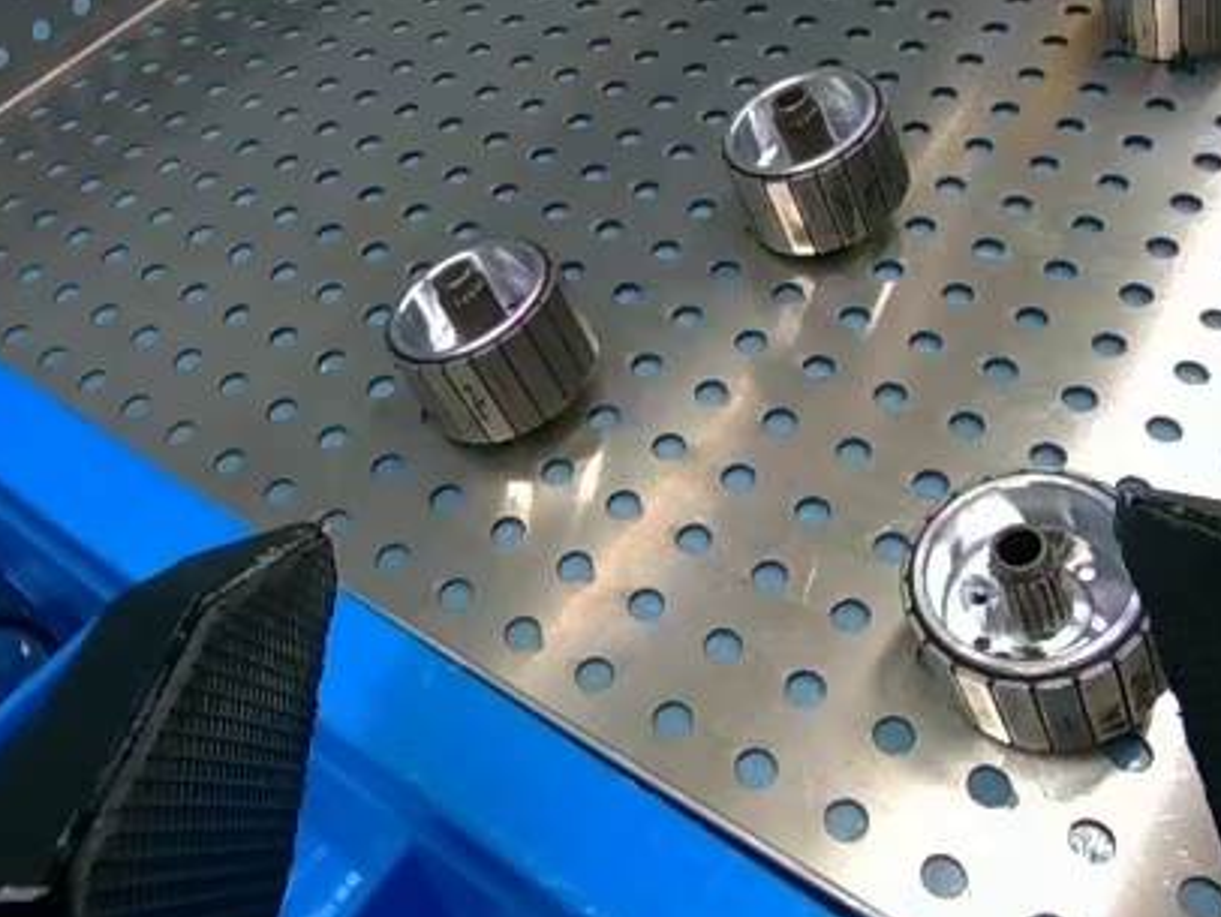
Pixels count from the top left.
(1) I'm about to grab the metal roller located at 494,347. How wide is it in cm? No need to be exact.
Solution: 4 cm
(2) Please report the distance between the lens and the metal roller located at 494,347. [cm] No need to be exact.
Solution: 23 cm
